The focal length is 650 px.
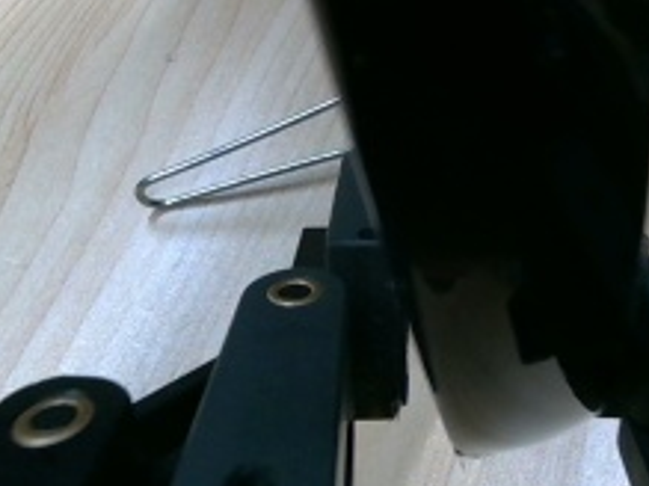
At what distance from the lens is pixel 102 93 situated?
0.21 metres

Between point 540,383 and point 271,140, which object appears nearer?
point 540,383

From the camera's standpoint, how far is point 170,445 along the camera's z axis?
0.242 feet

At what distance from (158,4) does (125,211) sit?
0.283 feet

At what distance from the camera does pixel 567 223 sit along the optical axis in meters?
0.06

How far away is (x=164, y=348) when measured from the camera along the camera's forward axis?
0.17 meters

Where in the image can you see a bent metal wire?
(194, 194)

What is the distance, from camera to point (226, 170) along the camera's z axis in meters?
0.19

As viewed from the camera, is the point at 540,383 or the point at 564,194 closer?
the point at 564,194

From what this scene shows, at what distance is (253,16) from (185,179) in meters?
0.07

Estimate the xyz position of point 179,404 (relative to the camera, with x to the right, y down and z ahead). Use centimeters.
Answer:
(-1.6, 1.8, 7.6)

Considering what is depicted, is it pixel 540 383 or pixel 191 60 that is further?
pixel 191 60

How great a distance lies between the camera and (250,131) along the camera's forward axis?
0.650 feet

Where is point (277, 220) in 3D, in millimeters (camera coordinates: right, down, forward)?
(-12, -6, 182)

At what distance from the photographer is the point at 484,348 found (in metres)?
0.07

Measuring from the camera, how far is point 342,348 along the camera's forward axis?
0.07 m

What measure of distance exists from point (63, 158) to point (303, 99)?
2.83 inches

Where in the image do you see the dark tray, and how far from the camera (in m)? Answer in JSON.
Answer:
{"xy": [484, 48], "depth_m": 0.046}

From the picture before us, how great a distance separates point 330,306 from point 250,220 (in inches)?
4.29
